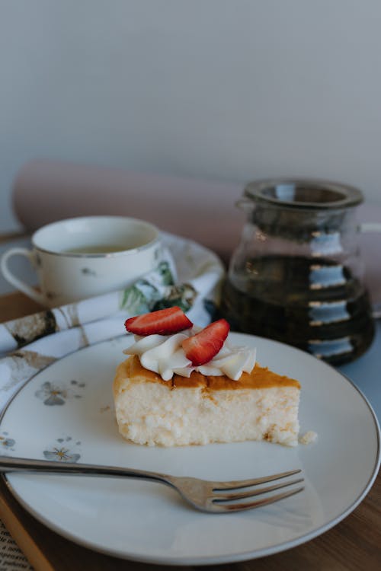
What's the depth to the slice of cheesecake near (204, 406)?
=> 442 millimeters
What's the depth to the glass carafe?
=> 528 millimeters
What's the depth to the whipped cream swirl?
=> 443 millimeters
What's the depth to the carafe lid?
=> 553 millimeters
